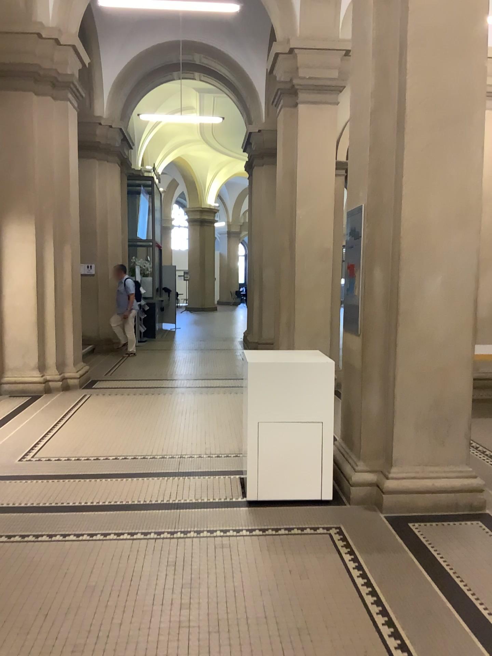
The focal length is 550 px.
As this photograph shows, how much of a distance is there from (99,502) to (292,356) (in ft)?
5.45

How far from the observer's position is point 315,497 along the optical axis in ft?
12.2

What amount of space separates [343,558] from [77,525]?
164cm

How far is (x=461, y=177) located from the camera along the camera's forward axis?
358 cm

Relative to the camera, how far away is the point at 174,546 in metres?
3.17

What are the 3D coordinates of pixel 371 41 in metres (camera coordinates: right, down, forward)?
(0.85, -1.88, 3.67)

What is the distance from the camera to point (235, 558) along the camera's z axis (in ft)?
9.92

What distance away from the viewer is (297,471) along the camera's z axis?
377 cm

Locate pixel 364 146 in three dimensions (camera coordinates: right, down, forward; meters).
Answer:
(0.82, -1.20, 3.75)

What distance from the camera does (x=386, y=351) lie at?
3715 millimetres

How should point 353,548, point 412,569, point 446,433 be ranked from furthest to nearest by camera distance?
1. point 446,433
2. point 353,548
3. point 412,569

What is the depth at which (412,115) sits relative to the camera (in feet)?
11.6

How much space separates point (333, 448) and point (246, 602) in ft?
5.46

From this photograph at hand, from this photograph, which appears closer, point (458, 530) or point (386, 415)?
point (458, 530)

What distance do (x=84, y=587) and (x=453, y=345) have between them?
2665 millimetres

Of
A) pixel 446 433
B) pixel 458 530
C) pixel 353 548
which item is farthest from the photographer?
pixel 446 433

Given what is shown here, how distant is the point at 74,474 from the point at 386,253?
2.87 m

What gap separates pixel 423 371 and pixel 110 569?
90.2 inches

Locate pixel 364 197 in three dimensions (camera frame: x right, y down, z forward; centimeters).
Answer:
(82, -85, 375)

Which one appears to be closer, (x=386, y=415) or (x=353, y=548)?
(x=353, y=548)

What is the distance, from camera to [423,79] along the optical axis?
139 inches

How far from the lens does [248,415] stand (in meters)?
3.74
